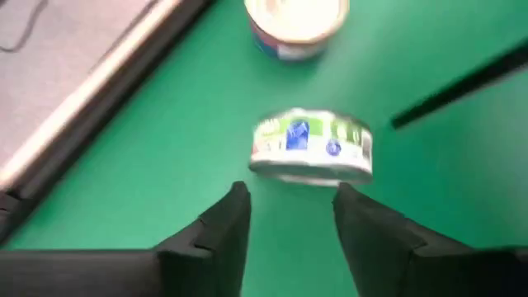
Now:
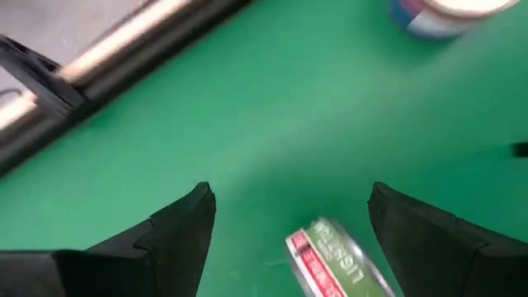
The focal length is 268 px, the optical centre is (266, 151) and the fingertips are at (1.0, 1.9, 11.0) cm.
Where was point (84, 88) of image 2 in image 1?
[17, 191]
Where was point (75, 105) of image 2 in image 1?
[11, 208]
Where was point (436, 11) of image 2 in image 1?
[292, 44]
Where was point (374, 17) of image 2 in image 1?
[253, 57]
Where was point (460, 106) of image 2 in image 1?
[342, 105]
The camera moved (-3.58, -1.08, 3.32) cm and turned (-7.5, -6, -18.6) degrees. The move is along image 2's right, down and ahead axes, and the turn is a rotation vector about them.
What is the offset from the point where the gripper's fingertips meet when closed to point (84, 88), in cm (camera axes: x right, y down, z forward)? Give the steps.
Same point in image 1: (17, 191)
Lens distortion: small
With the camera's turn undone = (17, 191) rotated by (7.5, 6, 18.6) degrees = (68, 84)
Shift in x = 68 − 84 = -16 px
Pixels from centre = 68 − 266 = -198 px
Depth = (focal length × move right − pixels from centre × move ahead) ÷ shift = (268 × (-3.58) − (-198) × 3.32) ÷ (-16) = (-959.44 − (-657.36)) ÷ (-16) = -302.08 ÷ (-16) = 18.9 cm
Right of the camera ≈ -13.0 cm
Down from the camera ≈ -4.5 cm
From the fingertips = (right, down, depth) − fingertips = (-13.0, -4.5, 18.9) − (1.0, 1.9, 11.0) = (-14.0, -6.4, 7.9) cm
Would closing now pinch that exact spot? no
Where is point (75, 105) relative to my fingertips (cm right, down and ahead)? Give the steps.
Same point in image 1: (11, 208)
Lens distortion: small
With the camera's turn undone = (11, 208) rotated by (7.5, 6, 18.6) degrees = (60, 97)
Shift in x = 60 − 75 = -15 px
Pixels from centre = 60 − 266 = -206 px
Depth = (focal length × move right − pixels from centre × move ahead) ÷ shift = (268 × (-3.58) − (-206) × 3.32) ÷ (-15) = (-959.44 − (-683.92)) ÷ (-15) = -275.52 ÷ (-15) = 18.4 cm
Right of the camera ≈ -13.3 cm
Down from the camera ≈ -3.2 cm
From the fingertips = (right, down, depth) − fingertips = (-13.3, -3.2, 18.4) − (1.0, 1.9, 11.0) = (-14.3, -5.1, 7.4) cm
Would closing now pinch that exact spot? no
